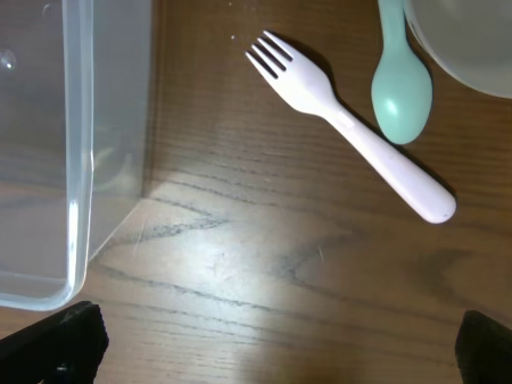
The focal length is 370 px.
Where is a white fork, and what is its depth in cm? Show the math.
Location: (297, 80)
Opposite edges: (261, 45), (445, 221)
Span in pixels = √((445 − 261)² + (221 − 45)²) = 255 px
Physical span ≈ 15.4 cm
Depth = focal length × physical span ÷ span in pixels = 370 × 15.4 ÷ 255 = 22.3 cm
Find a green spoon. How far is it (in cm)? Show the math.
Location: (401, 82)
Opposite edges: (376, 71), (427, 71)
Span in pixels = 427 − 376 = 51 px
Physical span ≈ 2.8 cm
Depth = focal length × physical span ÷ span in pixels = 370 × 2.8 ÷ 51 = 20.3 cm
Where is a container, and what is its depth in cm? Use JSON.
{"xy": [32, 66], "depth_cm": 21.8}
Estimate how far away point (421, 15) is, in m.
0.199
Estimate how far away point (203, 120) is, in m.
0.225
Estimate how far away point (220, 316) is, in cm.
27.3
